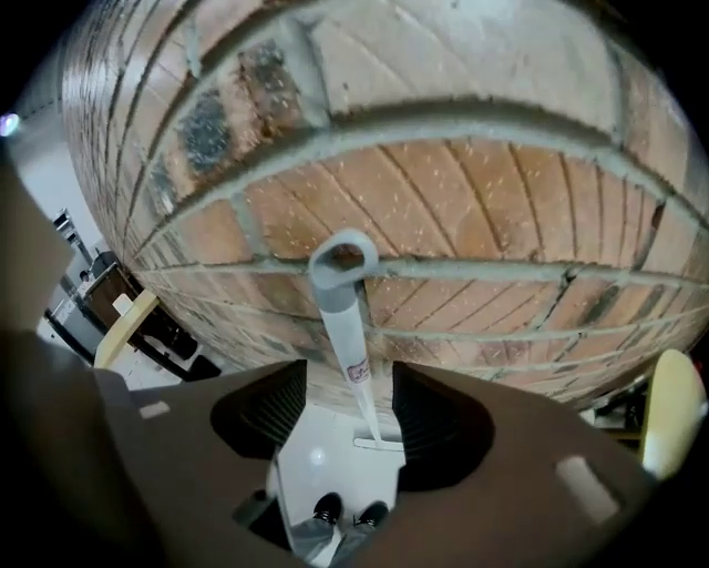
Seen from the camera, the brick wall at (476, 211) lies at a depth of 2 in.
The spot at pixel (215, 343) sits 22 in from the camera.
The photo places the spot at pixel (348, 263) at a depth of 4 in.
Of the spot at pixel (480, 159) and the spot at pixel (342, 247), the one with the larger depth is the spot at pixel (342, 247).
